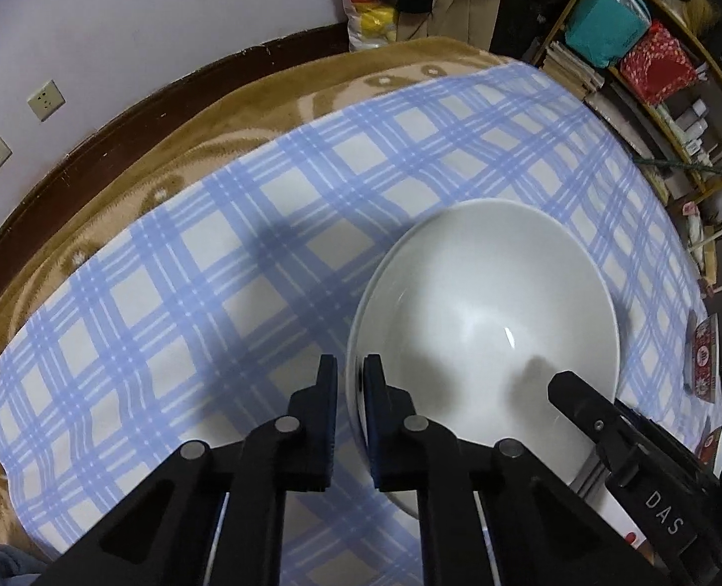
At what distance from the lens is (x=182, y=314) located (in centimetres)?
14.8

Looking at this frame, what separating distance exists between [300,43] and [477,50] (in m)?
0.751

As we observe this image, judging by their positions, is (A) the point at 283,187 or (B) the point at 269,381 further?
(A) the point at 283,187

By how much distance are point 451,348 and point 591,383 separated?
8.1cm

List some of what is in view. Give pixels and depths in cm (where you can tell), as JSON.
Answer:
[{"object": "red-patterned bowl", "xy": [704, 355]}, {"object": "white bowl", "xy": [484, 320], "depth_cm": 15.8}, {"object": "brown blanket", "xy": [165, 161]}, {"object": "blue checked tablecloth", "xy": [255, 240], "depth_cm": 16.6}]

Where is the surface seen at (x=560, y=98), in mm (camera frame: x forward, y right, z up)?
(286, 271, 257)

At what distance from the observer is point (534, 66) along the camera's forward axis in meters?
0.643

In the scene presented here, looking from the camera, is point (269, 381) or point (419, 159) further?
point (419, 159)

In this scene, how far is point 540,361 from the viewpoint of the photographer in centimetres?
14.9

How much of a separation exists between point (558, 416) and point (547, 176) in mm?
187

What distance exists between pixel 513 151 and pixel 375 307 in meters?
0.195

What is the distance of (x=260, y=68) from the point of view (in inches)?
29.78

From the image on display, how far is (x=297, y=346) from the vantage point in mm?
148

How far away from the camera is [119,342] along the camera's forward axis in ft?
0.446

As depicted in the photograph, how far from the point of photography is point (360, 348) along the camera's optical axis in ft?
0.368

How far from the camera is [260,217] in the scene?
171mm

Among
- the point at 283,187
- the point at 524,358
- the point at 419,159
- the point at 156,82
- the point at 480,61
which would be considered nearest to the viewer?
the point at 524,358

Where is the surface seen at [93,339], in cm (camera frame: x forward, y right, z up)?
(13.2, -16.1, -2.9)
